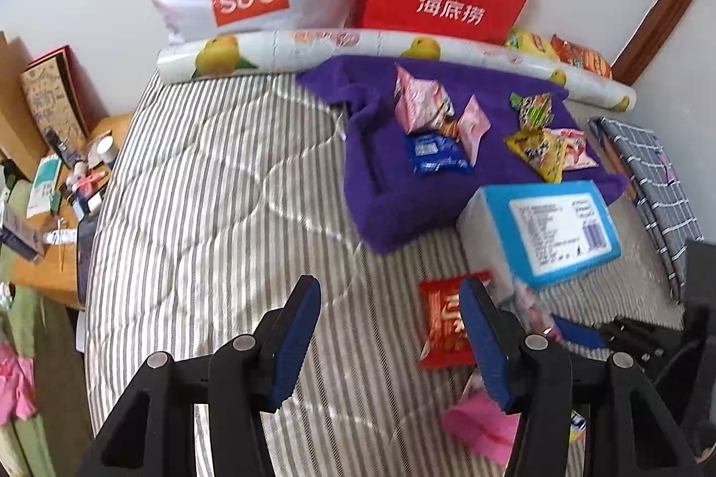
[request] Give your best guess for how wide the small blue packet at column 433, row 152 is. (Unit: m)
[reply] Probably around 0.055 m.
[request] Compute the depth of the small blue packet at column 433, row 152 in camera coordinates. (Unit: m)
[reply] I'd say 0.302 m.
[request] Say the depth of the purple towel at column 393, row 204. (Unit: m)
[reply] It's roughly 0.236 m from the lens.
